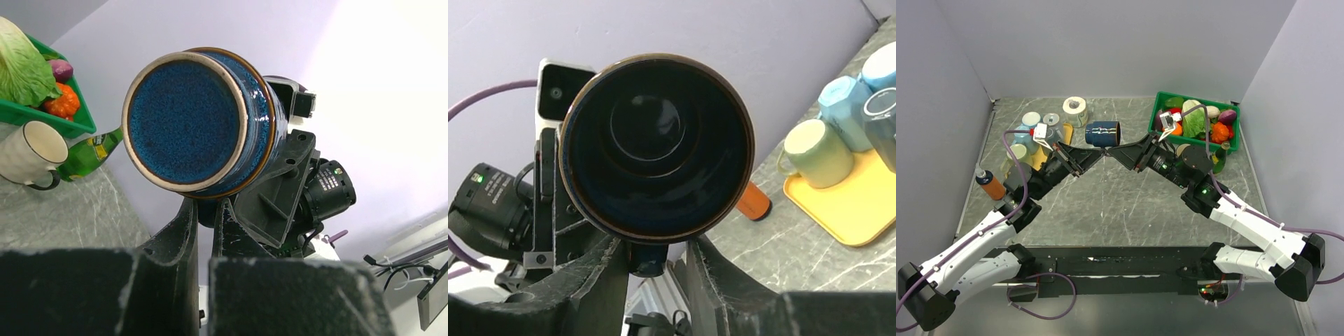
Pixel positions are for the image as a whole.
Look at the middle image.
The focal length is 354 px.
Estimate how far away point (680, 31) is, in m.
0.681
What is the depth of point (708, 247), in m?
0.113
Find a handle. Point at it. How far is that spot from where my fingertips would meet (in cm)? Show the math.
Where the fingertips would meet: at (656, 233), depth ≈ 14.9 cm
Handle: at (646, 256), depth ≈ 13.5 cm
Forward = object depth − fingertip depth = 13.5 − 14.9 = -1.4 cm
Right of the fingertips ≈ -0.4 cm
Down from the fingertips ≈ 0.7 cm
Total distance = √(forward² + right² + down²) = √((-1.4)² + (-0.4)² + 0.7²) = 1.6 cm
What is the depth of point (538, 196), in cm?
22.9
